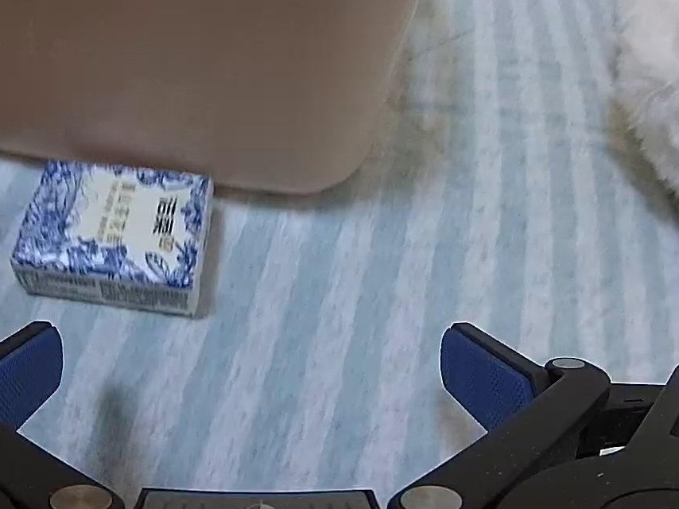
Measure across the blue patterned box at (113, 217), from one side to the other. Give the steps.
Physical span ≈ 4.8 cm
Edges: (102, 302), (120, 166)
Span in the image = √((120 − 102)² + (302 − 166)²) = 137 px
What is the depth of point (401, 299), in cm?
20.6
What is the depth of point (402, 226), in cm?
22.6
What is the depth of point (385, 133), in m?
0.256
